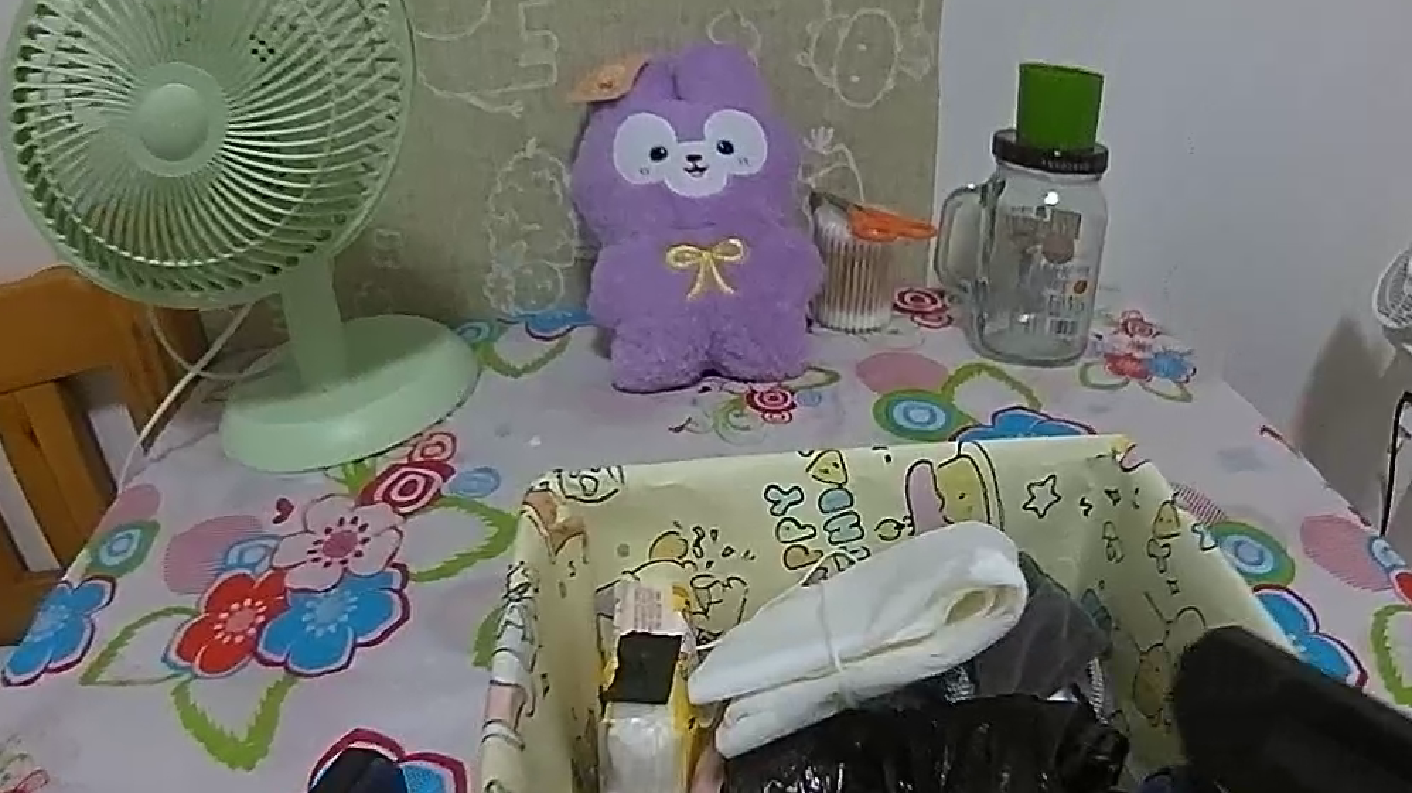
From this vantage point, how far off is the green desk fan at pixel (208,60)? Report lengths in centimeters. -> 27.4
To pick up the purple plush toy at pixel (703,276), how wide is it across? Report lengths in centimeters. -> 11.7
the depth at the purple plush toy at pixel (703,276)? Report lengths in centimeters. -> 47.3
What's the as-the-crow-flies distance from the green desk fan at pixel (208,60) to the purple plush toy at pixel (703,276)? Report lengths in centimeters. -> 28.7
